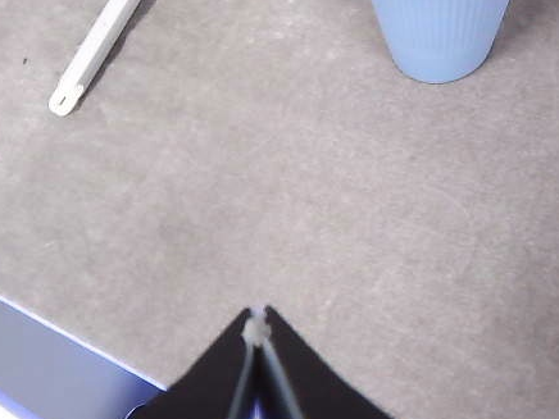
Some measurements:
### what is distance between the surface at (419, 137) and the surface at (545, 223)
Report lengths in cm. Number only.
7.8

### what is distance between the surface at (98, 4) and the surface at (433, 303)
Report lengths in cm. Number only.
31.4

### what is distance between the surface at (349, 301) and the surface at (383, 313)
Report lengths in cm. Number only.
1.9

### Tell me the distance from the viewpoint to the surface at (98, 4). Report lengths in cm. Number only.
41.9

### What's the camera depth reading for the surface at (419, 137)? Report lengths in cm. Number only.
32.5

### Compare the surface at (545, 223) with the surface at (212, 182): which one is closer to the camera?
surface at (545, 223)

